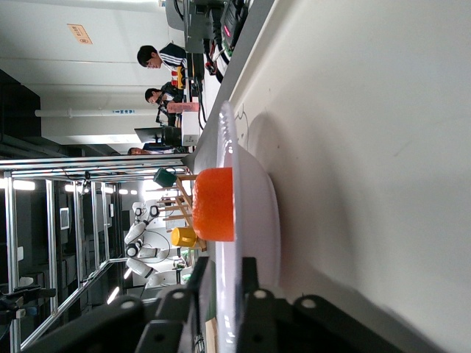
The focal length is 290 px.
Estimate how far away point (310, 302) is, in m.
0.111
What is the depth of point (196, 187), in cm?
22.4
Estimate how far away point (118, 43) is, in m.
3.643
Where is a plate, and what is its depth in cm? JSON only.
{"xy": [255, 206], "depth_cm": 17.3}
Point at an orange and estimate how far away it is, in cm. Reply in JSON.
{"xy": [213, 209], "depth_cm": 21.0}
